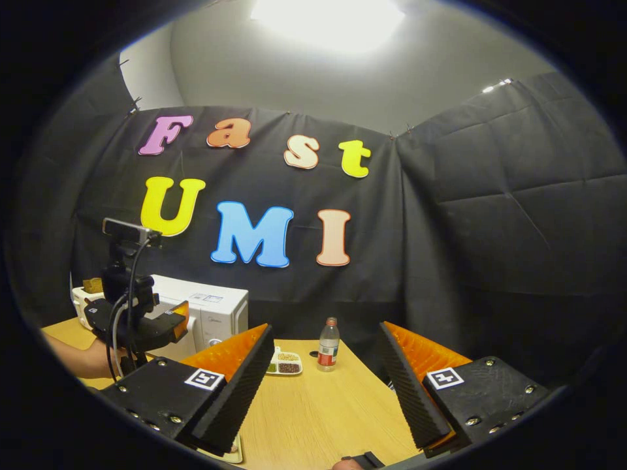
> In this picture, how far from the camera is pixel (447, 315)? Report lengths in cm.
Approx. 66.9 cm
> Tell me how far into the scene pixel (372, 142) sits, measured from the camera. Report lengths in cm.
Approx. 115.6 cm
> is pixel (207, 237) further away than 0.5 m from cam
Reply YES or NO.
YES
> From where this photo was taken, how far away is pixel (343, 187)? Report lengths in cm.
Approx. 106.9 cm
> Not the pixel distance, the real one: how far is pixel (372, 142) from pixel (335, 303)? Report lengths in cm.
Approx. 108.0 cm
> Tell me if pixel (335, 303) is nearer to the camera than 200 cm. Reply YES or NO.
YES
